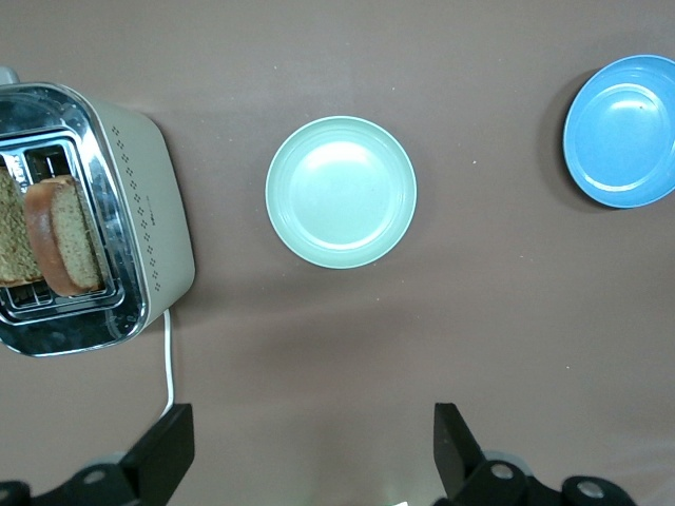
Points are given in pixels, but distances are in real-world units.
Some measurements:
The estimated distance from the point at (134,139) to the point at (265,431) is 44.7 centimetres.
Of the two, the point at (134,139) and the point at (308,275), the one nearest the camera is the point at (134,139).
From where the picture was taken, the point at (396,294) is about 59.0 centimetres away.
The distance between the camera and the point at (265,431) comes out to 62.0 centimetres.
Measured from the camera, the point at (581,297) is 60.6 centimetres away.
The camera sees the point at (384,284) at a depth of 58.6 centimetres.
